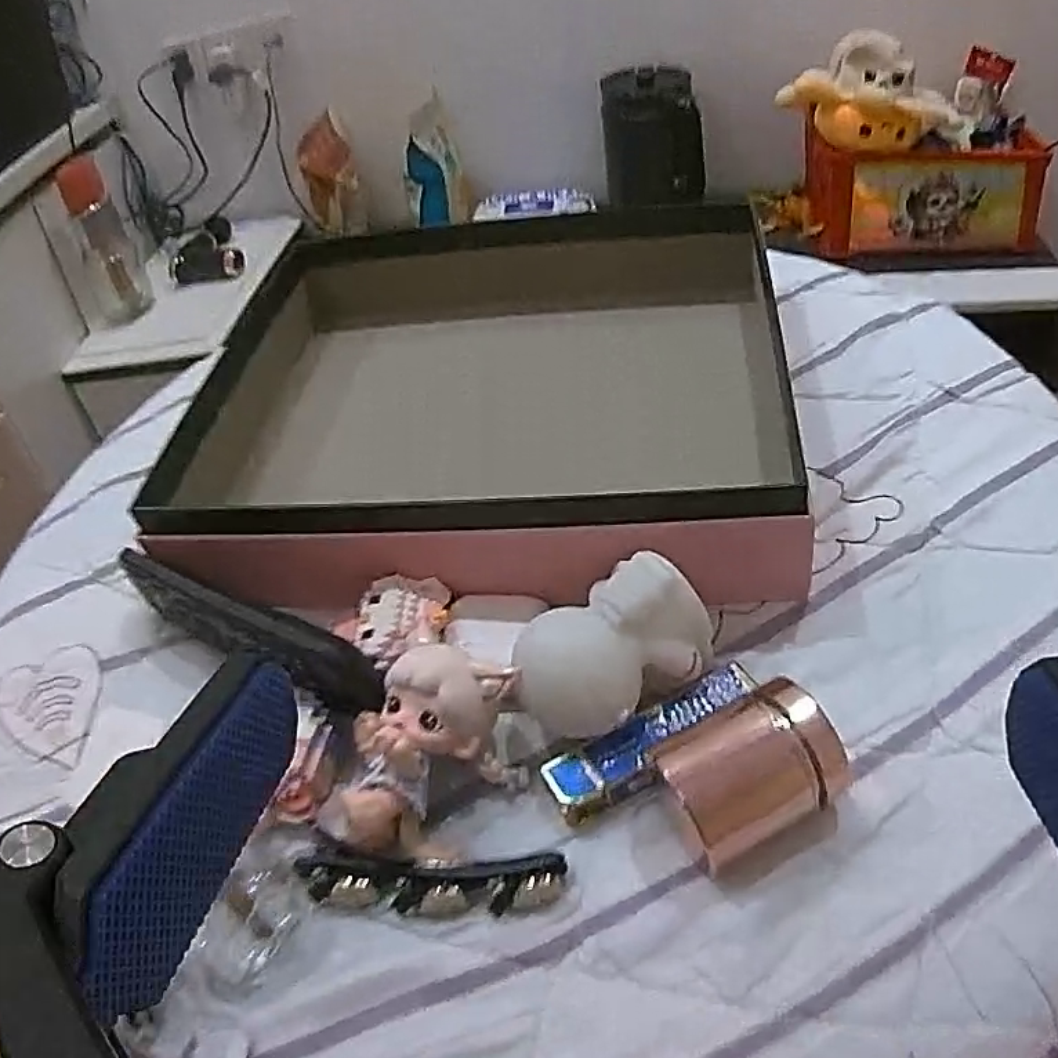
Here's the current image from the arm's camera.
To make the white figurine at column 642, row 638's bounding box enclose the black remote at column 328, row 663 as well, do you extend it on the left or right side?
Left.
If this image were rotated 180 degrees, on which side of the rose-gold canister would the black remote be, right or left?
Right.
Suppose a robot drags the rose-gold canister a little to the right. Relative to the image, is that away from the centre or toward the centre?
Away from the centre.
